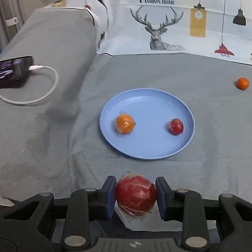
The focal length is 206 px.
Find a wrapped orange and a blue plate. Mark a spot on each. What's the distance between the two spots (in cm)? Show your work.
Wrapped orange: pixel (126, 123), depth ≈ 40.4 cm
Blue plate: pixel (147, 152), depth ≈ 39.8 cm
Offset in the image plane ≈ 7.1 cm
Depth offset = 40.4 − 39.8 = 0.6 cm
Distance = √(offset in the image plane² + depth offset²) = √(7.1² + 0.6²) = 7.1 cm
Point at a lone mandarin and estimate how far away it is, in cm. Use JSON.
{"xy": [242, 83], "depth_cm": 53.6}
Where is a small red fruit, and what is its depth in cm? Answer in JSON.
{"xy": [176, 126], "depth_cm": 41.9}
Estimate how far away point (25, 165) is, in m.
0.240
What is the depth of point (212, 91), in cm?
53.6
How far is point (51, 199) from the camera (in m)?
0.091
